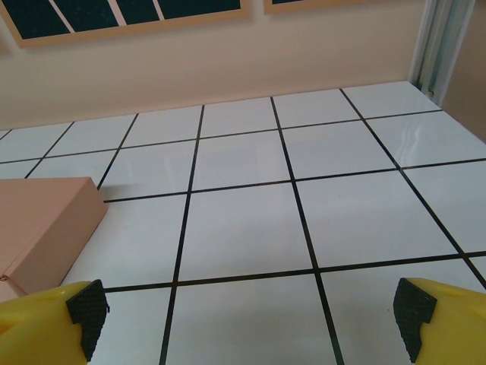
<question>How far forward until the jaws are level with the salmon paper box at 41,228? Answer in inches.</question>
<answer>4.3</answer>
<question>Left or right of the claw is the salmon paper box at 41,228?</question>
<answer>left</answer>
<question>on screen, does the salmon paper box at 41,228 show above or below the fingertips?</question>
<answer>above</answer>
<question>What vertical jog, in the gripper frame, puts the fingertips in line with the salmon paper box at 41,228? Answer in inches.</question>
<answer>down: 2.0</answer>
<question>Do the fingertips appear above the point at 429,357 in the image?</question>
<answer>yes</answer>
